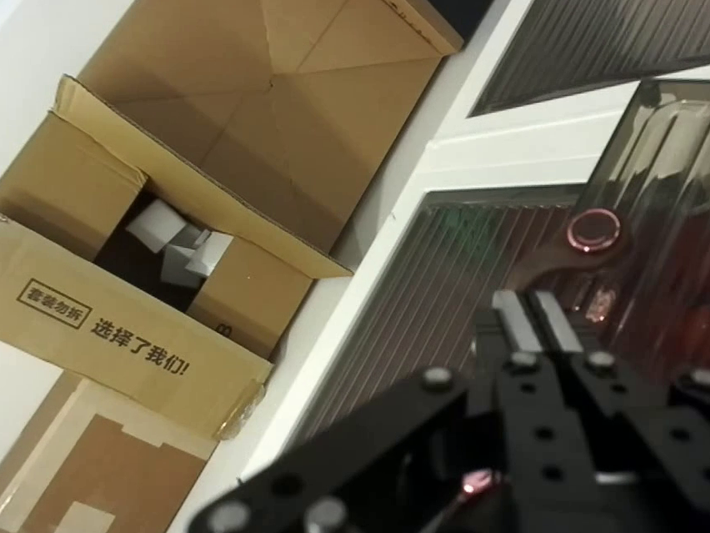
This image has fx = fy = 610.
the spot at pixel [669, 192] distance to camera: 227 millimetres
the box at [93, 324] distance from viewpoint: 965 millimetres
